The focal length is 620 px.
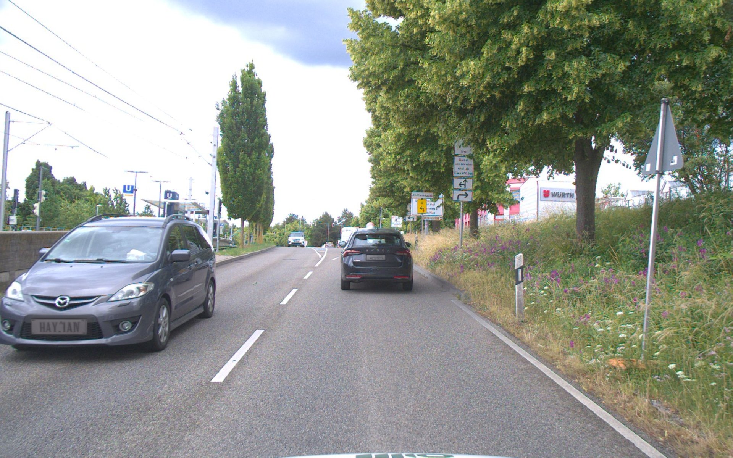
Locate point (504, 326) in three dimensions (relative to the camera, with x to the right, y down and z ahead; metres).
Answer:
(2.05, 1.50, 9.60)

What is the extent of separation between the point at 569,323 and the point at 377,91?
7.69 m

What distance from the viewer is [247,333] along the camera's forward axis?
8.84 m

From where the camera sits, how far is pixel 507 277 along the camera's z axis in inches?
507

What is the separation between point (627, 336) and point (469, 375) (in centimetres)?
168

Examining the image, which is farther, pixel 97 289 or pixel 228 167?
pixel 228 167

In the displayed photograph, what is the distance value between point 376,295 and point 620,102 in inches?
248

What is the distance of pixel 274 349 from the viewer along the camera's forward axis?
7.65 m

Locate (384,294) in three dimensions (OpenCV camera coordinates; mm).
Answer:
(281, 1510, 14199)

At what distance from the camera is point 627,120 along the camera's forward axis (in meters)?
10.3

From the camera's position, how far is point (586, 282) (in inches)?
375

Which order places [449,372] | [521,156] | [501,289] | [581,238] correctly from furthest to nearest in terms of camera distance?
1. [521,156]
2. [581,238]
3. [501,289]
4. [449,372]

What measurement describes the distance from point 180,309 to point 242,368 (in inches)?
80.3

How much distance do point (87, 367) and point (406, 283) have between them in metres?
8.79

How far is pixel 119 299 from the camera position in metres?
7.47

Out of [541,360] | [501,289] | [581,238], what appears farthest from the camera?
[581,238]

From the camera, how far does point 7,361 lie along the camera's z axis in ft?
22.7

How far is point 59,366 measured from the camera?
6712 millimetres

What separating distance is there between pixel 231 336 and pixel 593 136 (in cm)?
714

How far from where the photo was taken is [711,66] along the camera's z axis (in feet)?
34.0

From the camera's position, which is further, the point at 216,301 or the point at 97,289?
the point at 216,301

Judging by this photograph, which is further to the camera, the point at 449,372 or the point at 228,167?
the point at 228,167

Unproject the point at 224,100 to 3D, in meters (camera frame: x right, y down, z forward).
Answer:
(-10.34, -8.29, 43.04)
